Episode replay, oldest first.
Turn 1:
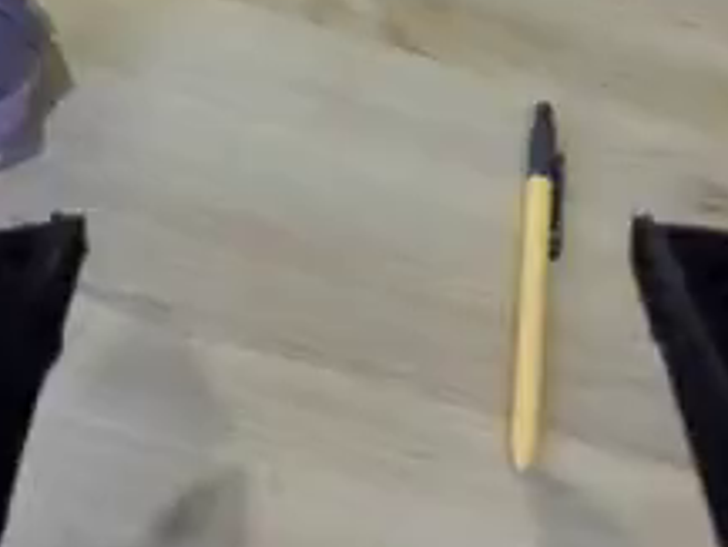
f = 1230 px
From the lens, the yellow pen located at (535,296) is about 18.5 in away.
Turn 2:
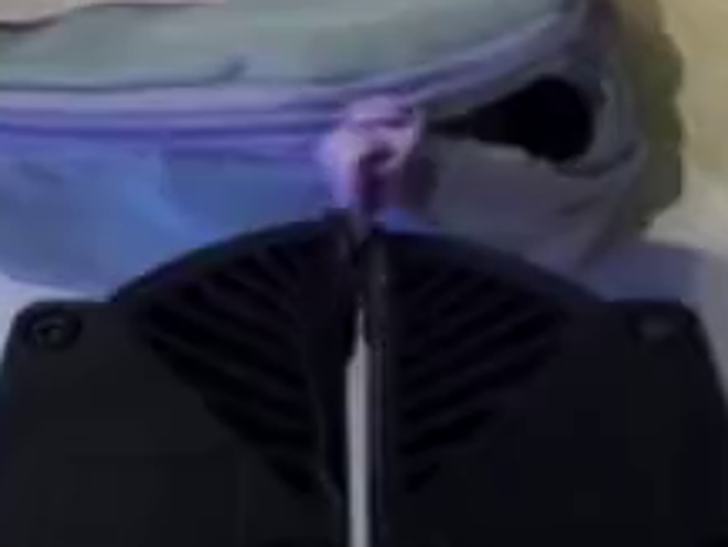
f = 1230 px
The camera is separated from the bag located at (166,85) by 8.8 in.
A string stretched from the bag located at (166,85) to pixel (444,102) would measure 2.0 in.
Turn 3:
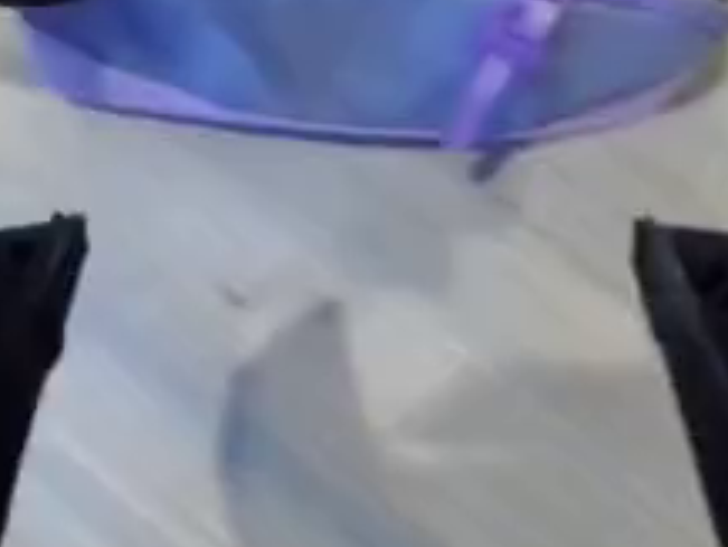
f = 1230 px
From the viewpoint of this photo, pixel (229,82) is 13.9 in away.
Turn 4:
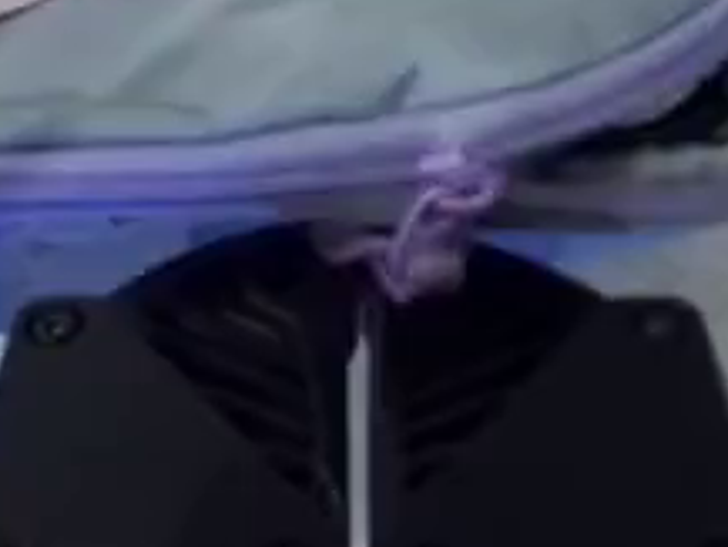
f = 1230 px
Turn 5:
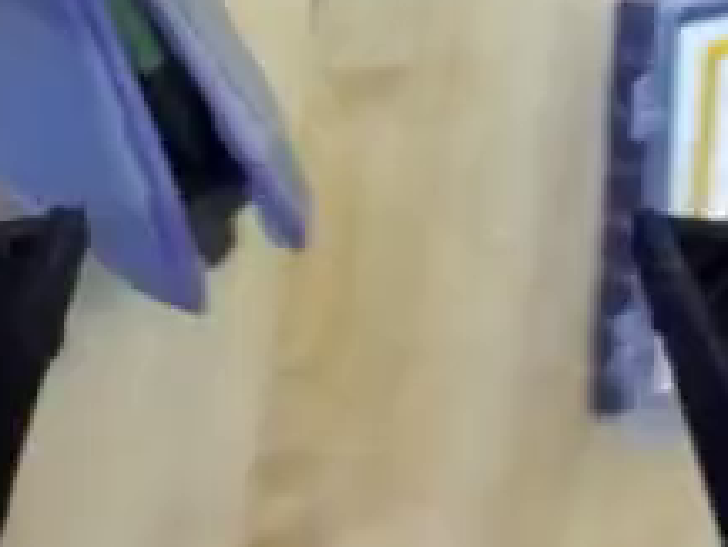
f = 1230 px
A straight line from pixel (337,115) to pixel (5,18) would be 6.7 in long.
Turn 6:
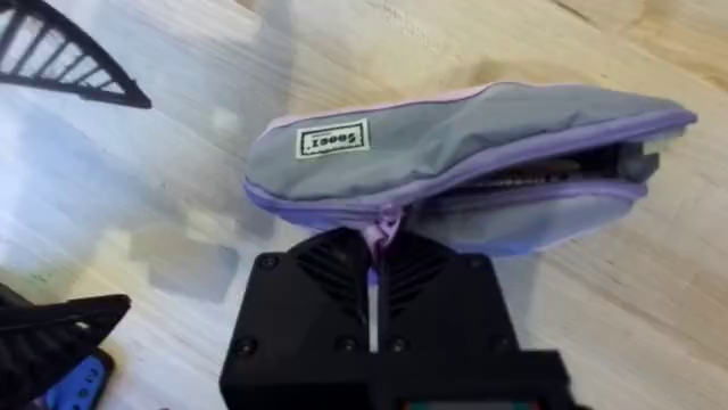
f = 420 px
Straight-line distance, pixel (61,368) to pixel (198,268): 5.1 in.
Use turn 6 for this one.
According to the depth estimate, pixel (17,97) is 12.3 in from the camera.
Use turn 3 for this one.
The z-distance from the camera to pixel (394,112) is 13.8 in.
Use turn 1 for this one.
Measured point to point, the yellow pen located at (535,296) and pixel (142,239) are 5.9 in apart.
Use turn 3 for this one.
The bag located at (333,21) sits 12.7 in from the camera.
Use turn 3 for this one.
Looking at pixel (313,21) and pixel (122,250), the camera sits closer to pixel (313,21).
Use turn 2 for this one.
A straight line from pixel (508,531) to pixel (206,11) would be 5.9 in long.
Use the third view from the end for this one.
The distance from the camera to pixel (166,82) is 7.9 in.
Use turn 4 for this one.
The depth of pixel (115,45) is 8.4 in.
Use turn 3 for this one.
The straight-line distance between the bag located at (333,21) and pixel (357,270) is 4.0 in.
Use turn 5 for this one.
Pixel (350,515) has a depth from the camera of 19.9 in.
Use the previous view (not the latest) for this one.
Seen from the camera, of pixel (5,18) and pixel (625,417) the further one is pixel (625,417).
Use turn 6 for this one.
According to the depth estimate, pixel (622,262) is 10.2 in from the camera.
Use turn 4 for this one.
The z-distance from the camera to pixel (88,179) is 7.6 in.
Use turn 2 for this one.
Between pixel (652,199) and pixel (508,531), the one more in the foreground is pixel (508,531).
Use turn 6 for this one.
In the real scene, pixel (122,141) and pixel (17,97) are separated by 3.6 in, point to point.
